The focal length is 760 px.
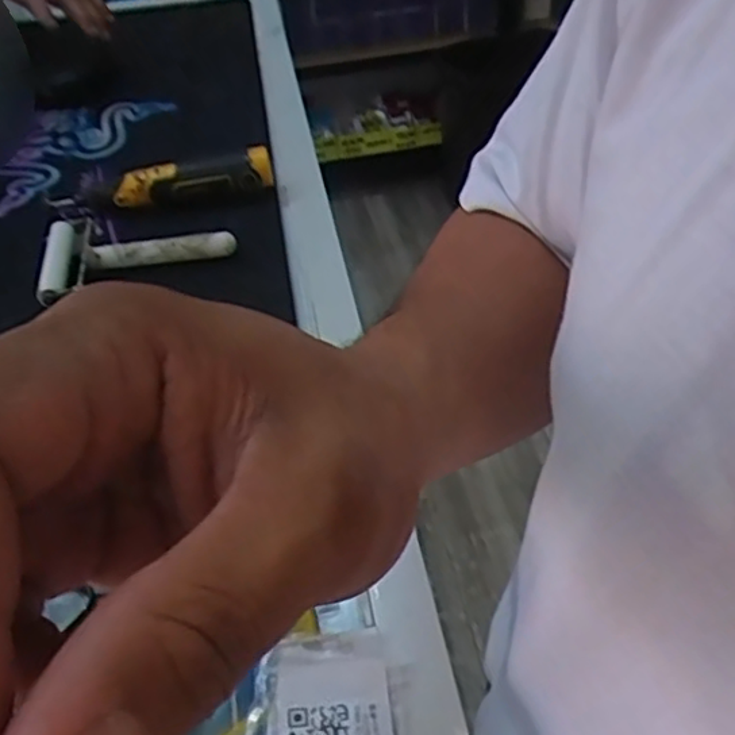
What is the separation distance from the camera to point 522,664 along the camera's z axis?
10.91 inches

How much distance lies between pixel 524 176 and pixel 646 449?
17.8 centimetres

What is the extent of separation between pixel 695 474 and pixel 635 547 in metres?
0.03

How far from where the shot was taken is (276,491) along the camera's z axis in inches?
5.05

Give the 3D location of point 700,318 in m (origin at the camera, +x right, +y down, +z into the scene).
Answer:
(0.076, -0.011, 0.175)

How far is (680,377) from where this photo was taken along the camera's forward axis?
0.18 meters

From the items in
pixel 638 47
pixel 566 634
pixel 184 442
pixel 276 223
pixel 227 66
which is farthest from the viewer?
pixel 227 66

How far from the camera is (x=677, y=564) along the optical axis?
18.4 cm

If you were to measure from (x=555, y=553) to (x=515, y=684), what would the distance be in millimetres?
73

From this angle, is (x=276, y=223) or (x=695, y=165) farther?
(x=276, y=223)

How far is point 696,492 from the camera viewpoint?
6.87 inches

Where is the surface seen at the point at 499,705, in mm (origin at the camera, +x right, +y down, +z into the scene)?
(52, 134, 302)

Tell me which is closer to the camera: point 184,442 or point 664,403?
point 184,442

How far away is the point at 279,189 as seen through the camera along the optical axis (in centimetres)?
57.4

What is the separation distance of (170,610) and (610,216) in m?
0.17

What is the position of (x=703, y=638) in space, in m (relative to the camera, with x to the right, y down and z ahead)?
(0.080, 0.064, 0.181)

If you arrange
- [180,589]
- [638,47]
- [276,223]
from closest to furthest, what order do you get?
[180,589], [638,47], [276,223]

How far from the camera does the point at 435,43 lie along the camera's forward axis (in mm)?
2308

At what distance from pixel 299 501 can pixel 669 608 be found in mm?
114

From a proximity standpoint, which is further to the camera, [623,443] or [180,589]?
[623,443]

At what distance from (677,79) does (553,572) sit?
151 millimetres

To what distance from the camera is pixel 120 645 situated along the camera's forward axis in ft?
0.34

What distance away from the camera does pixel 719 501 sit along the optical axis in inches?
6.68
